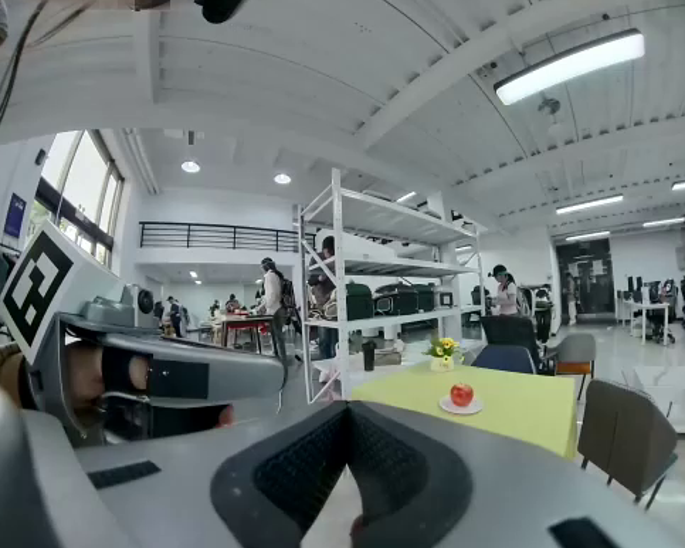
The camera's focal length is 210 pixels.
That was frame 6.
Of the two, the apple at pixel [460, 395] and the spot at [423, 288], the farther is the spot at [423, 288].
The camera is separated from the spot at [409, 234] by 7.8 feet.
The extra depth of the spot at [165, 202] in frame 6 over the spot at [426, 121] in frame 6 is 12.2 feet.
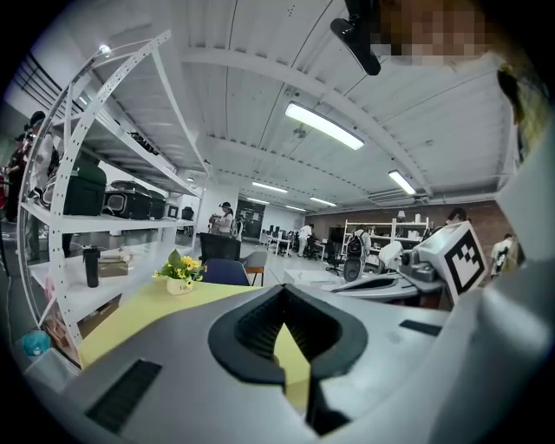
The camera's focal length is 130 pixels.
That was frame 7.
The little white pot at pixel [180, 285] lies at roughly 1.6 feet from the camera.
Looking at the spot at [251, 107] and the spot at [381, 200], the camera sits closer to the spot at [251, 107].
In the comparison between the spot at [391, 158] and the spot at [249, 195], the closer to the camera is the spot at [391, 158].
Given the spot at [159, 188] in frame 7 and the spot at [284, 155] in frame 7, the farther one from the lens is the spot at [284, 155] in frame 7.
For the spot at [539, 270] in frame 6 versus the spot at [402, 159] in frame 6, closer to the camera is the spot at [402, 159] in frame 6.
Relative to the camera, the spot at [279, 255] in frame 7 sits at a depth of 16.9 feet.
